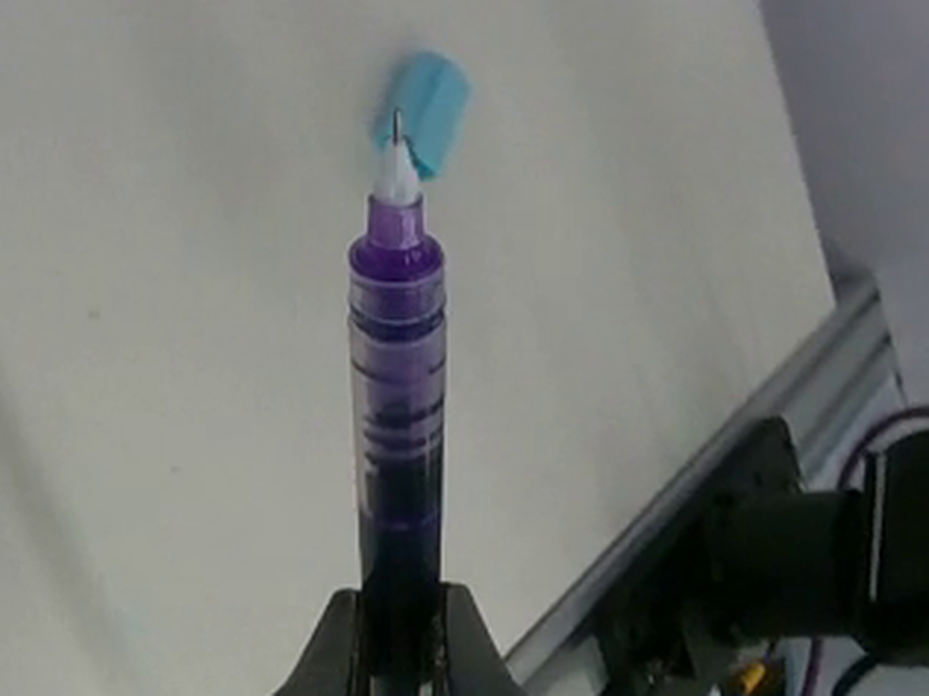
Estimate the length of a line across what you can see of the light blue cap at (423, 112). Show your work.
Physical span ≈ 2.4 cm
Edge pixels: (388, 97), (455, 126)
Apparent span = √((455 - 388)² + (126 - 97)²) = 73 px
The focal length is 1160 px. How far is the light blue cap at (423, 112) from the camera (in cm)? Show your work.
Distance from the camera = focal length × physical span / apparent span = 1160 × 2.4 / 73 = 38.1 cm
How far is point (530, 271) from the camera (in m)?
0.433
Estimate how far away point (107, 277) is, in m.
0.289
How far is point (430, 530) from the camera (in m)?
0.134
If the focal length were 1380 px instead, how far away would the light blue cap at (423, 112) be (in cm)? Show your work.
Distance from the camera = focal length × physical span / apparent span = 1380 × 2.4 / 73 = 45.4 cm
